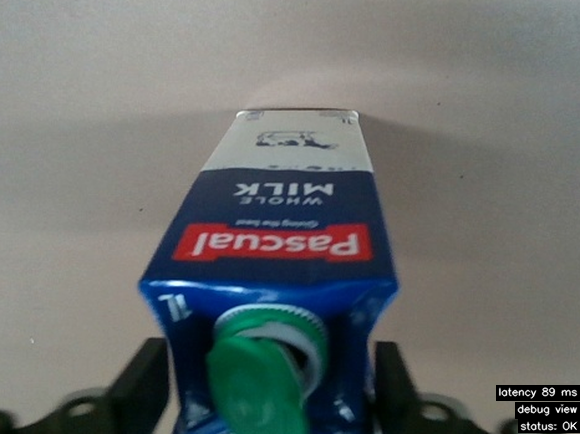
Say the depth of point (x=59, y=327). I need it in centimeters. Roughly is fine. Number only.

37

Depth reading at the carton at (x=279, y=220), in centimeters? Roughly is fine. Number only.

15

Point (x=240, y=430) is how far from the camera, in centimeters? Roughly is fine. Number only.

12

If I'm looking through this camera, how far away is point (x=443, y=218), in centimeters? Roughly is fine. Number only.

32

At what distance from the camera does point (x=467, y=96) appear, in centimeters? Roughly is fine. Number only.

28

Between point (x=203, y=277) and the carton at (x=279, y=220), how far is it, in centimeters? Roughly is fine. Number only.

4

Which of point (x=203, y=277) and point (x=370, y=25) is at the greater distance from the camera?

point (x=370, y=25)

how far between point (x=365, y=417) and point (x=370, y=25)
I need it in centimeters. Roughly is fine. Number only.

21

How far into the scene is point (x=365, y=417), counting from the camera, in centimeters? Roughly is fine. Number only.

13

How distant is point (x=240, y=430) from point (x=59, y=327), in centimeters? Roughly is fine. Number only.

30

